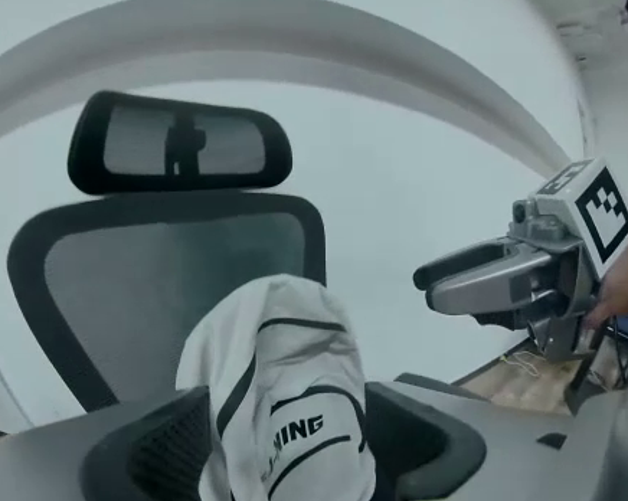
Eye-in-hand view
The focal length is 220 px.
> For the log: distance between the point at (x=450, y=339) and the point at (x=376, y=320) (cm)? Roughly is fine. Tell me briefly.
Close to 39 cm.
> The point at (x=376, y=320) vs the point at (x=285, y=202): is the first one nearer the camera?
nope
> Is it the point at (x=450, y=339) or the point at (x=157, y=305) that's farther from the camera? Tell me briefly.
It's the point at (x=450, y=339).
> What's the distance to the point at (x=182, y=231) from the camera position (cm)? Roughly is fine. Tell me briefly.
Its depth is about 30 cm.
